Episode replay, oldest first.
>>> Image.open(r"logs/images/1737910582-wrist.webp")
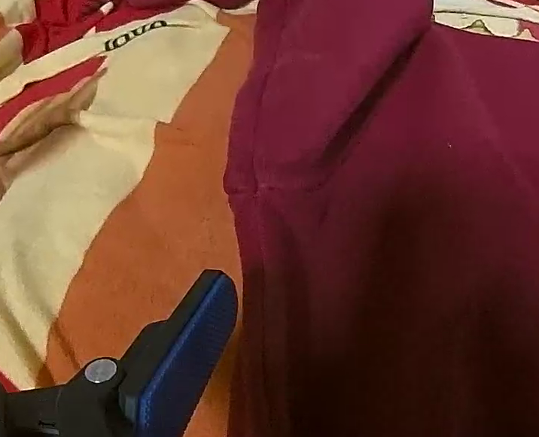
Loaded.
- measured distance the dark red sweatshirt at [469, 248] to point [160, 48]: 9.1 inches
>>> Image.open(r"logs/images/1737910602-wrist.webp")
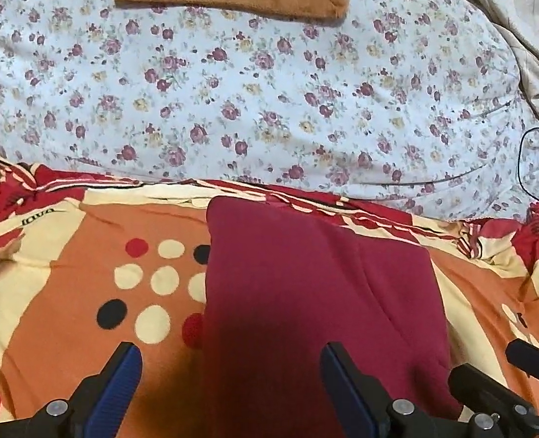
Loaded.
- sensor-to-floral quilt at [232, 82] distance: 17.9 inches
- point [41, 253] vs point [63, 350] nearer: Point [63, 350]
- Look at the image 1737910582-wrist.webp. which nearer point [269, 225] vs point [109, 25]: Point [269, 225]
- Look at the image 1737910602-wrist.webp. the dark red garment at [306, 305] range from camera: 7.5 inches
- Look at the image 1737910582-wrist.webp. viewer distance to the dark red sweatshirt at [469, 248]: 6.8 inches
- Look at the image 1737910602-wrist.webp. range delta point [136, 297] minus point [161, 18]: -6.5 inches
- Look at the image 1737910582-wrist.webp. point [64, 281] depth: 7.8 inches
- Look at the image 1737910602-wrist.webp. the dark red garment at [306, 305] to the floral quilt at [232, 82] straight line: 15.4 inches
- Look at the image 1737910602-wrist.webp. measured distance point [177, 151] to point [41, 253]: 9.9 inches
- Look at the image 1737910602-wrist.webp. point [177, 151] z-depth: 17.5 inches
